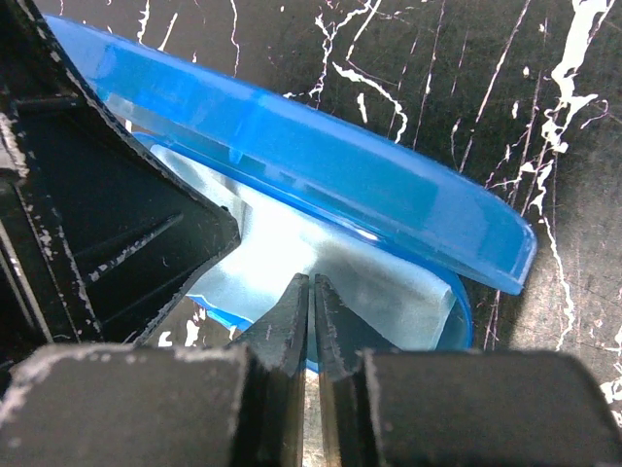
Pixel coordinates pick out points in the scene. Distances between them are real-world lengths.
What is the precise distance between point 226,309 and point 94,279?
71mm

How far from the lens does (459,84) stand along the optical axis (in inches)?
5.12

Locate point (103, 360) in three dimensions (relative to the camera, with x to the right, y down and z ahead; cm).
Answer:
(-1.9, 1.1, 3.3)

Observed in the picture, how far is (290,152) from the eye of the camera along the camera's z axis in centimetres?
9.1

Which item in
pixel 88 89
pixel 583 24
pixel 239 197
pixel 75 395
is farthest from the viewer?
pixel 239 197

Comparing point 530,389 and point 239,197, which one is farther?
point 239,197

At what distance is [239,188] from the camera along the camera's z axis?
152 mm

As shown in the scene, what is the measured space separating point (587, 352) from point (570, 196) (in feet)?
0.17

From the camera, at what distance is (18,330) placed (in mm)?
81

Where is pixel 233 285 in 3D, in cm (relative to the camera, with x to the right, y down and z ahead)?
(-3.4, 2.0, 15.9)

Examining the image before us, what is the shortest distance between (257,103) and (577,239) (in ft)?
0.35

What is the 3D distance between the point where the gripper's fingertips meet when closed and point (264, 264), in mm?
21

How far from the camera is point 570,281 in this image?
0.398 ft

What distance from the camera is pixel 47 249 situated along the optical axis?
0.08 meters

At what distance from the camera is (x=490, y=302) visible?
13.1 centimetres

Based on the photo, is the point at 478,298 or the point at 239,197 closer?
the point at 478,298

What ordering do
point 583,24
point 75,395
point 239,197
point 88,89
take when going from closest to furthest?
point 75,395 → point 88,89 → point 583,24 → point 239,197

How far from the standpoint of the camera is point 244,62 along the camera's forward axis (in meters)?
0.16

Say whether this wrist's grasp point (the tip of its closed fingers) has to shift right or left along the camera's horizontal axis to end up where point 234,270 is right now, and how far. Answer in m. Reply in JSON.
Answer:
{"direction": "left", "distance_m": 0.032}

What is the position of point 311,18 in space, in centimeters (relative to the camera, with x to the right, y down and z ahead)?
(-0.1, -8.6, 14.9)

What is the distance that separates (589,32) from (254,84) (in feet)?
0.39

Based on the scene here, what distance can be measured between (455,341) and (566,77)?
0.09 m

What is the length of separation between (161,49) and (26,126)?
11.7 centimetres

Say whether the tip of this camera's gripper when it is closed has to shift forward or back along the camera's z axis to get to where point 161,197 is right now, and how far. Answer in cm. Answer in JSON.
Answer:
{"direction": "back", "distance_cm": 3.1}

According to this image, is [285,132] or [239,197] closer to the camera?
[285,132]

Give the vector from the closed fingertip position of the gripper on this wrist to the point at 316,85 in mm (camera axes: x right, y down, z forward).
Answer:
(2, -80, 1)

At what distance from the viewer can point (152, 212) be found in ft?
0.38
